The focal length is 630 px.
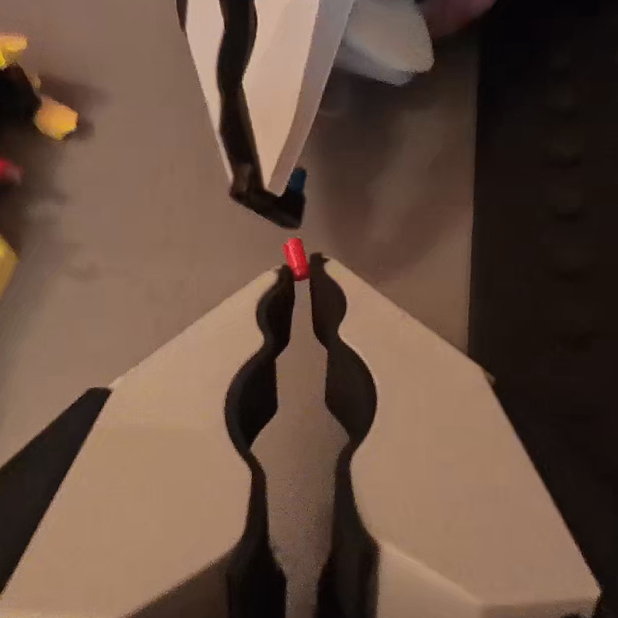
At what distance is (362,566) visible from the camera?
7.1cm

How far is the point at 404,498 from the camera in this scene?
0.251ft

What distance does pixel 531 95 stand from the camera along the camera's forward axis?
21.6 cm

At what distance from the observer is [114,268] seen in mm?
218

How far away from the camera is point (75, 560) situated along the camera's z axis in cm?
6.9

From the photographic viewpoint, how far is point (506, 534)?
0.072 meters

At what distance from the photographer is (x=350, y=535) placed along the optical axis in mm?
77

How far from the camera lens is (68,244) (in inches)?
8.91

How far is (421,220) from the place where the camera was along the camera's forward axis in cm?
21.5
